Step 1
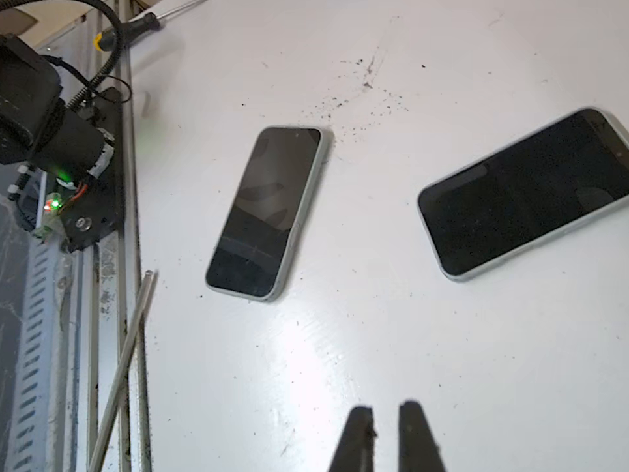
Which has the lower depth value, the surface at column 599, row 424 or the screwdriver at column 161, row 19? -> the surface at column 599, row 424
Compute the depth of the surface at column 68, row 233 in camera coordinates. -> approx. 48.8 cm
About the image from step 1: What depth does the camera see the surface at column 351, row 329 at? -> approx. 32.4 cm
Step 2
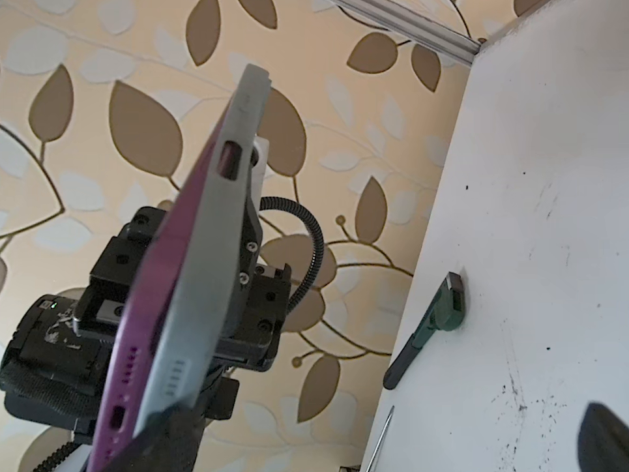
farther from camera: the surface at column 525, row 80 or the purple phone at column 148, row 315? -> the surface at column 525, row 80
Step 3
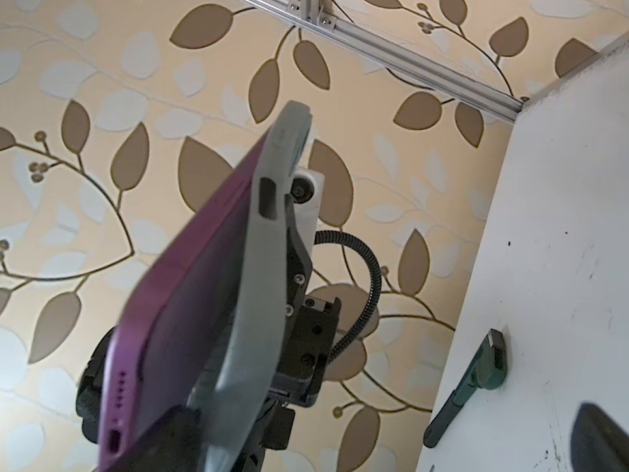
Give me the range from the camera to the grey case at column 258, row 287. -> approx. 11.8 cm
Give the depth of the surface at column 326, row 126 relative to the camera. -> approx. 80.0 cm
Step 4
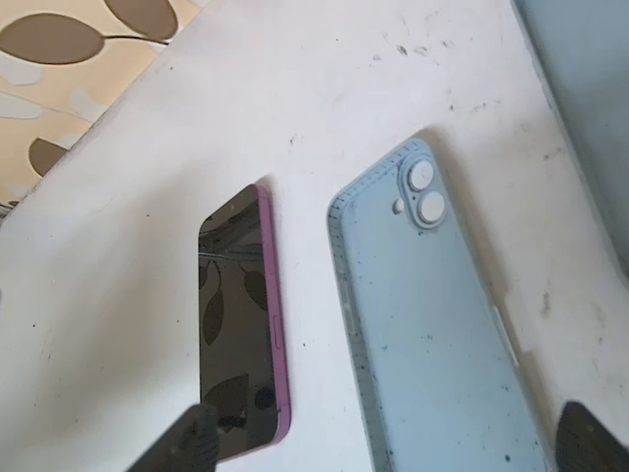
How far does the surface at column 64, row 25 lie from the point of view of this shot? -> approx. 52.5 cm
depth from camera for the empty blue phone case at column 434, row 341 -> approx. 19.2 cm
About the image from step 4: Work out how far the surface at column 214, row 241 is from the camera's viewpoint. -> approx. 32.3 cm
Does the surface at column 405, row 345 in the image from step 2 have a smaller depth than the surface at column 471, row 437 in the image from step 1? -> no
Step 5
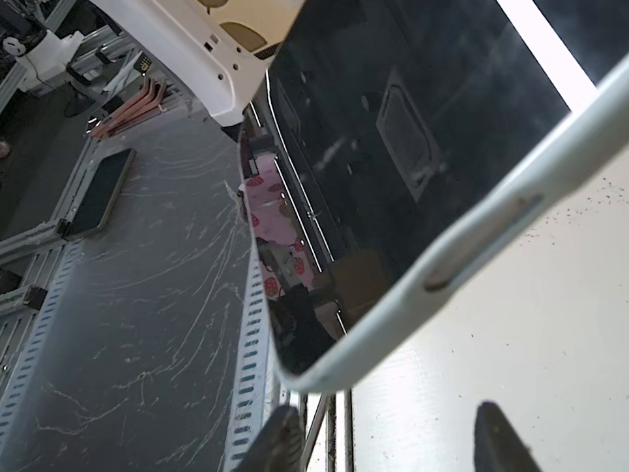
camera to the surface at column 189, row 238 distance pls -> approx. 64.7 cm
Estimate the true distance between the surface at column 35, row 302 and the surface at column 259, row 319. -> approx. 42.2 cm
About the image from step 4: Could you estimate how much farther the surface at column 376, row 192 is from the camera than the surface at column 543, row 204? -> approx. 6.7 cm
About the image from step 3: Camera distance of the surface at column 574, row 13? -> approx. 49.8 cm
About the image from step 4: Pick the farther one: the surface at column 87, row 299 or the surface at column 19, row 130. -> the surface at column 19, row 130
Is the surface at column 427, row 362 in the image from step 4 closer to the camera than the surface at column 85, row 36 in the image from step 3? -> yes
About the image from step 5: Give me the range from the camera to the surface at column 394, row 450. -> approx. 37.7 cm
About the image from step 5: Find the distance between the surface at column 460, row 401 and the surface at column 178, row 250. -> approx. 42.8 cm
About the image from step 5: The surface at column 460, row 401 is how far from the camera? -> approx. 36.4 cm
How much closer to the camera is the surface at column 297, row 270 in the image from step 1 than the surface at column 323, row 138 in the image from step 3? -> 43.5 cm
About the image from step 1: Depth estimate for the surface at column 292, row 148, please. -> approx. 39.9 cm
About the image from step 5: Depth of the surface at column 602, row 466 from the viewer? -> approx. 29.5 cm
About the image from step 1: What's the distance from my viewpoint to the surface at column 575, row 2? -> approx. 32.9 cm
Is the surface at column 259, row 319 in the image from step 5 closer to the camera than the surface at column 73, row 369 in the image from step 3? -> yes
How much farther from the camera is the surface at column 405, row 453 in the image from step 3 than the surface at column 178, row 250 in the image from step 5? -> 14.1 cm
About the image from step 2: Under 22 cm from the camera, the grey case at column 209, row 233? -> yes
